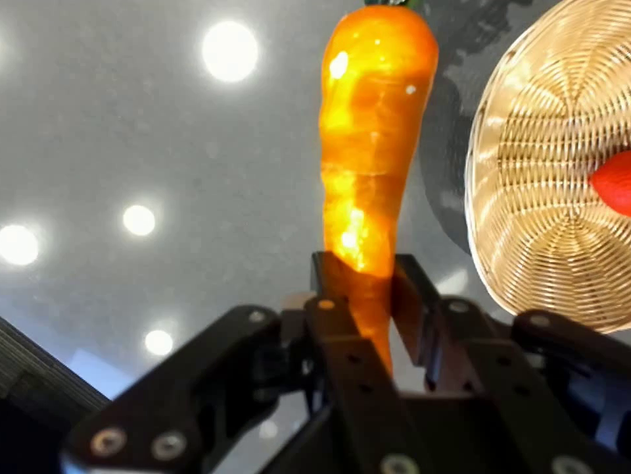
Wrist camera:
* **straight-line distance the point at (538, 361) to the carrot at (378, 119):** 7.8 centimetres
* **camera range to the carrot at (378, 119):** 14.6 centimetres
* **sensor-to-point at (206, 282) distance:** 43.7 centimetres
* **the point at (104, 168) depth:** 39.5 centimetres
* **which farther the point at (177, 339) or the point at (283, 160):** The point at (177, 339)
